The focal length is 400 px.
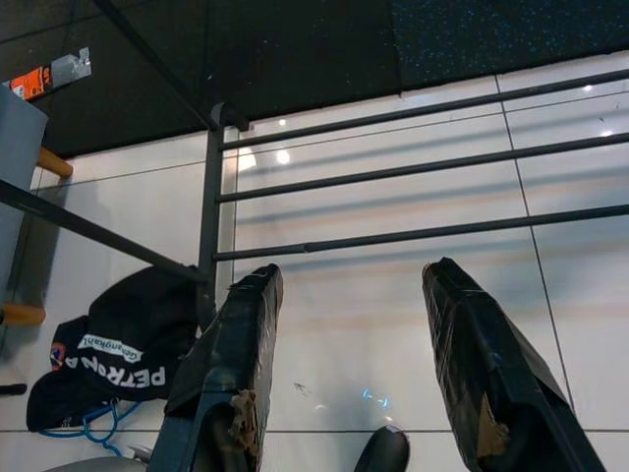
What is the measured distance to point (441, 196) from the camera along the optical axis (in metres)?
0.675

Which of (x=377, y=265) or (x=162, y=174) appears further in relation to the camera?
(x=162, y=174)

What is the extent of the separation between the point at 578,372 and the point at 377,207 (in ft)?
1.237

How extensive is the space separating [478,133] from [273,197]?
38.6cm

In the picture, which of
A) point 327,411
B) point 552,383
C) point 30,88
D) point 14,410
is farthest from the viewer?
point 30,88

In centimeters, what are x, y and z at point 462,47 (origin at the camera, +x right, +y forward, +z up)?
(27.4, 73.8, 35.3)

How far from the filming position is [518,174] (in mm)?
653

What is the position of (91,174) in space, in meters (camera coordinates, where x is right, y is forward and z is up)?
(-0.508, 0.894, 0.140)

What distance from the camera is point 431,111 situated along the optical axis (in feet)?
1.981

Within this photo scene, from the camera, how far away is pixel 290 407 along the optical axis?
633 mm

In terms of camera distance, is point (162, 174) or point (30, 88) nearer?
point (162, 174)

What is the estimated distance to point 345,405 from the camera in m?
0.613

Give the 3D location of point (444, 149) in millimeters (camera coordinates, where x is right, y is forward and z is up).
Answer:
(227, 700, 152)

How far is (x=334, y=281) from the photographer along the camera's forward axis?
676 mm

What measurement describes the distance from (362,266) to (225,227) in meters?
0.280

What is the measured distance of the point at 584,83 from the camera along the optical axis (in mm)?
551

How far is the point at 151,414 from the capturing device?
0.682 m

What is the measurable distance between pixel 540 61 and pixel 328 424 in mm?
707

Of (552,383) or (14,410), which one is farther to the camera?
(14,410)

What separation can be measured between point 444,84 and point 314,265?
1.359ft

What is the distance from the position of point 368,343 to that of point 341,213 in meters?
0.229

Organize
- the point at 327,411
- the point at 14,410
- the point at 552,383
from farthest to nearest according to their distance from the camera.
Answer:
the point at 14,410
the point at 327,411
the point at 552,383

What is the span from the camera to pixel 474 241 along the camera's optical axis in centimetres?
63.5
